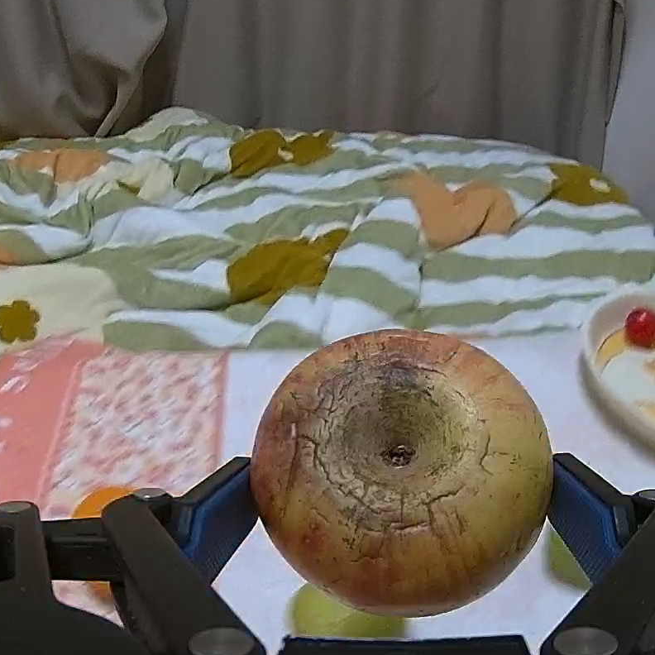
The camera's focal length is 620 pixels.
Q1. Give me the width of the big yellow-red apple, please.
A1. about 6.5 centimetres

